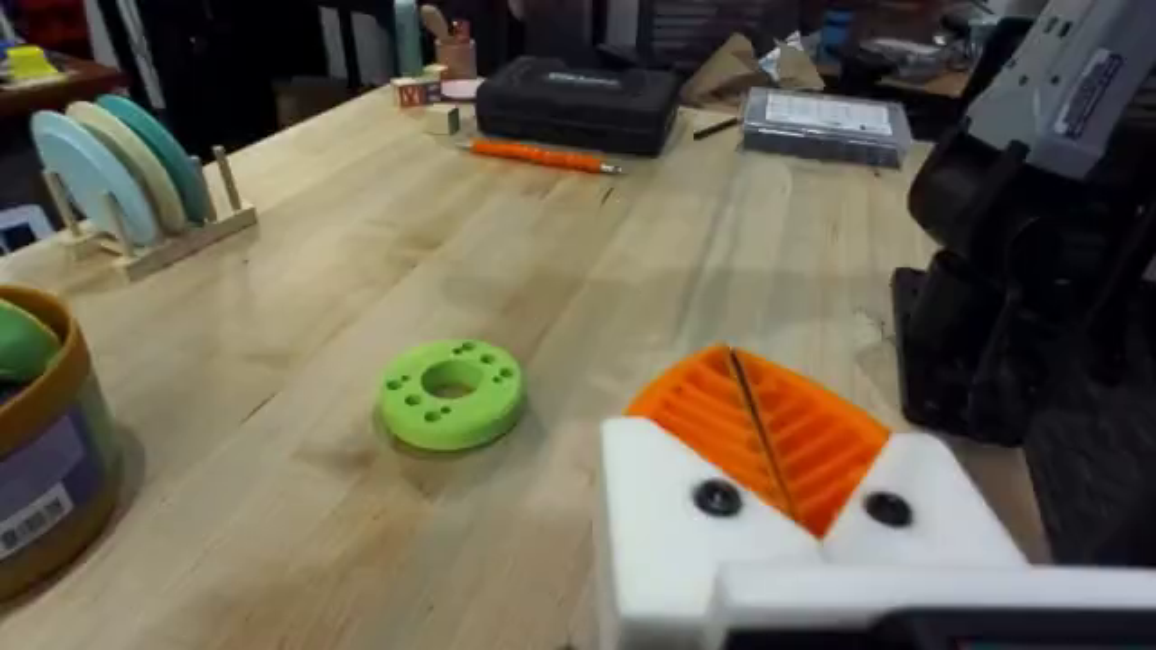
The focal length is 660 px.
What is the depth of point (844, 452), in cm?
13.4
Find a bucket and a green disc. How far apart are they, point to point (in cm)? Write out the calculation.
Bucket: pixel (58, 443), depth ≈ 28.4 cm
Green disc: pixel (452, 399), depth ≈ 38.8 cm
Gap across the image ≈ 15.1 cm
Depth gap = 38.8 - 28.4 = 10.4 cm
Total distance = √(gap across the image² + depth gap²) = √(15.1² + 10.4²) = 18.3 cm
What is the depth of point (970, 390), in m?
0.40
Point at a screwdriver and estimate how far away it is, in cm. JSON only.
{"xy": [488, 147], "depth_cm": 75.6}
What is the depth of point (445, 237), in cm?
59.4
